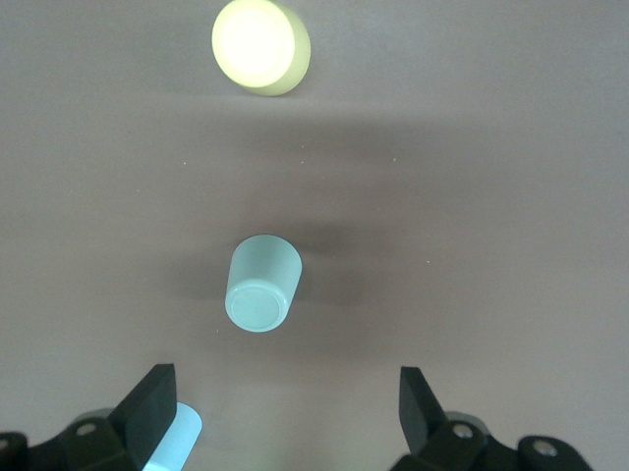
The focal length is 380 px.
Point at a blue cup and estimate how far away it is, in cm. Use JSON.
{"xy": [265, 270], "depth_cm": 34.6}
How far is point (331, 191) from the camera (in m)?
0.383
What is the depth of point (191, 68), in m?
0.339
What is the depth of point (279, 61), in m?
0.263
